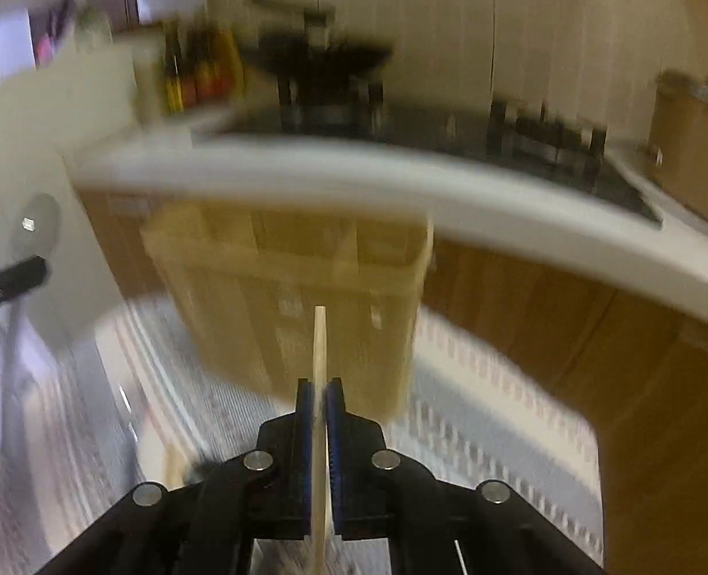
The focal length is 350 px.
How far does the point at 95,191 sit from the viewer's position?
1.844 feet

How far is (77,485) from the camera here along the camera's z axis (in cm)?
19.6

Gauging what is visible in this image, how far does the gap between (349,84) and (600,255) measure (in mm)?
510

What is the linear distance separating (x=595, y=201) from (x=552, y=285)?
12.2 cm

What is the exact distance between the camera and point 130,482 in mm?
209

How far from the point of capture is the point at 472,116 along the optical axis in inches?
25.69

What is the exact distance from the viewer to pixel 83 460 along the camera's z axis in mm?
216

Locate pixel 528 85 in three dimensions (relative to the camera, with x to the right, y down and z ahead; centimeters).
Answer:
(43.4, -49.0, 68.3)

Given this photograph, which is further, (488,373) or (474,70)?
(474,70)

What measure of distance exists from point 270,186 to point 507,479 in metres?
0.391

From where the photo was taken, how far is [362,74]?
56.3cm

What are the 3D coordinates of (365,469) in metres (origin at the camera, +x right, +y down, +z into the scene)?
(0.003, 0.044, 0.077)

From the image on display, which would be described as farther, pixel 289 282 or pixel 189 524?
pixel 289 282

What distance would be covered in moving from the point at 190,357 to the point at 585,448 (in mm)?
372

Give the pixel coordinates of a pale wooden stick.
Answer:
[319, 347]

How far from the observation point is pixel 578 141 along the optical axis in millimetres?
488

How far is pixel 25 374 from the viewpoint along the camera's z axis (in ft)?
2.415

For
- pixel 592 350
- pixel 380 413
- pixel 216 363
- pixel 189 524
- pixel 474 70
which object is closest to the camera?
pixel 189 524

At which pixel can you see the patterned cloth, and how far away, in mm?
(494, 410), 261 mm

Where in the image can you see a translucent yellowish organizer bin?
(287, 301)
